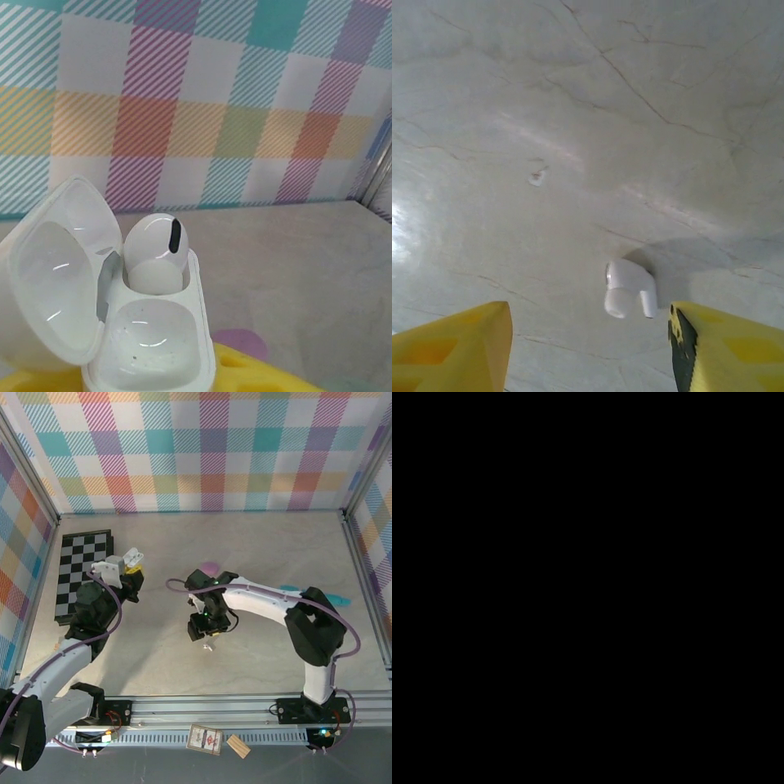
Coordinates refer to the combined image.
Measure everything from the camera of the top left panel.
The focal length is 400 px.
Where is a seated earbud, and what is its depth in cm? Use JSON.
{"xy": [154, 253], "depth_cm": 8.7}
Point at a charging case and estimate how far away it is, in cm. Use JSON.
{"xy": [140, 380], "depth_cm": 6.0}
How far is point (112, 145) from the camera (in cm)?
56.5
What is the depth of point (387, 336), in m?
0.48
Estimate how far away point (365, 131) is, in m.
0.78
